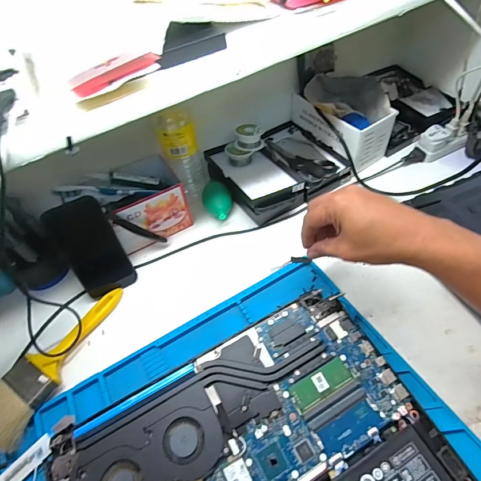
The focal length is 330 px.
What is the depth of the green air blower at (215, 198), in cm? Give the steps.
Edges: (218, 181), (218, 220)
Physical size parallel to the image plane ≈ 6.7 cm
Apparent size = 220 − 181 = 39 px
Distance = focal length × physical size / apparent size = 330 × 6.7 / 39 = 56.7 cm
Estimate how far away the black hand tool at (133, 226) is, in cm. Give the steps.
Edges: (104, 211), (166, 242)
Physical size parallel to the image plane ≈ 10.5 cm
Apparent size = √((166 − 104)² + (242 − 211)²) = 69 px
Distance = focal length × physical size / apparent size = 330 × 10.5 / 69 = 50.2 cm
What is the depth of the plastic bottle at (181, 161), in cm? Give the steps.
Edges: (168, 110), (198, 201)
Physical size parallel to the image plane ≈ 16.4 cm
Apparent size = √((198 − 168)² + (201 − 110)²) = 96 px
Distance = focal length × physical size / apparent size = 330 × 16.4 / 96 = 56.4 cm
